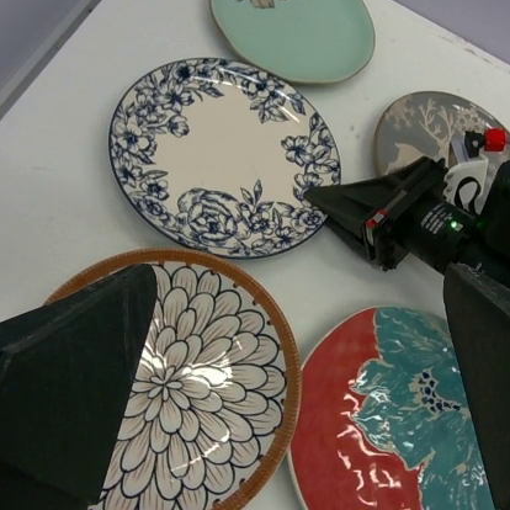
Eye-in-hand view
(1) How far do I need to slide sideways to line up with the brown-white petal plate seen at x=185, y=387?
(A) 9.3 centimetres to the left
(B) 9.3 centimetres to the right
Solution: A
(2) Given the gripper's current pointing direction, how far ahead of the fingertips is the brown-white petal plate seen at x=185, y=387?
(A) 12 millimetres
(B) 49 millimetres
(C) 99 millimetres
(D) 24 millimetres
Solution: B
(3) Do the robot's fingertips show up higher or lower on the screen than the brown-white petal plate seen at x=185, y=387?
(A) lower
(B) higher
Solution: B
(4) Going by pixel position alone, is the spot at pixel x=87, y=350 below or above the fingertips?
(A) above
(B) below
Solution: B
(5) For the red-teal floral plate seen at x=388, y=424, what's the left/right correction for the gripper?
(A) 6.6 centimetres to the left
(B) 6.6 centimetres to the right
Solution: B
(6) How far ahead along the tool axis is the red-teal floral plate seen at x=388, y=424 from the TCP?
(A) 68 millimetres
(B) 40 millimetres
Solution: B
